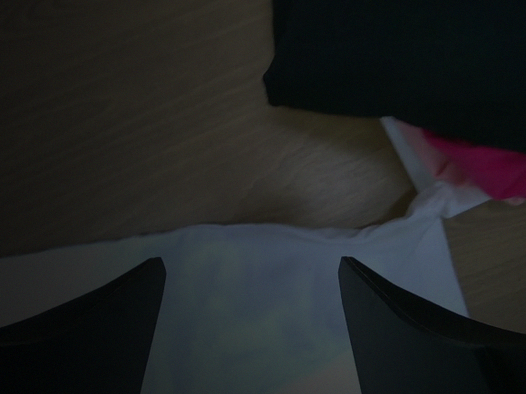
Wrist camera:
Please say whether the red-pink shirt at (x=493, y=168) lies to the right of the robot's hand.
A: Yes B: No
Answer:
A
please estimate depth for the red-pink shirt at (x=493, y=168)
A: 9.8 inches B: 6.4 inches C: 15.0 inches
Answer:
B
